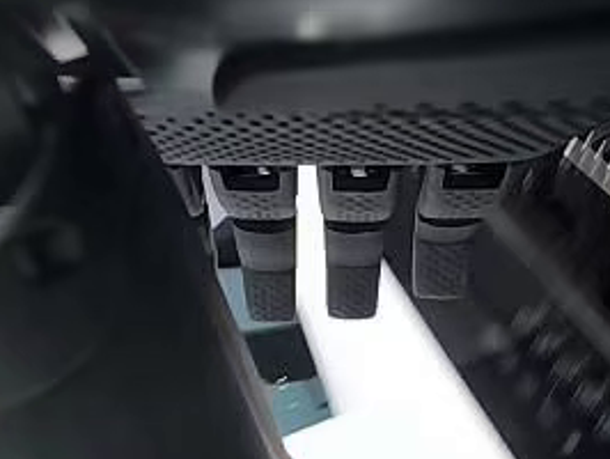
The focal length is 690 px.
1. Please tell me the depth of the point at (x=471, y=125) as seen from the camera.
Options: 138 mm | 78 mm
78 mm
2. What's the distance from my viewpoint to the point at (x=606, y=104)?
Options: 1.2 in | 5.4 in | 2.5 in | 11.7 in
2.5 in
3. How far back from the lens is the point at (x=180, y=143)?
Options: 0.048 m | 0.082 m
0.082 m
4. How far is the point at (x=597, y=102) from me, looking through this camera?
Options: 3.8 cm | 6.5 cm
6.5 cm
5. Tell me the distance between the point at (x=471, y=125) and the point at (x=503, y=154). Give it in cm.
1.1 cm
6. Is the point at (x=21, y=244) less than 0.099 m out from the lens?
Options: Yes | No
Yes
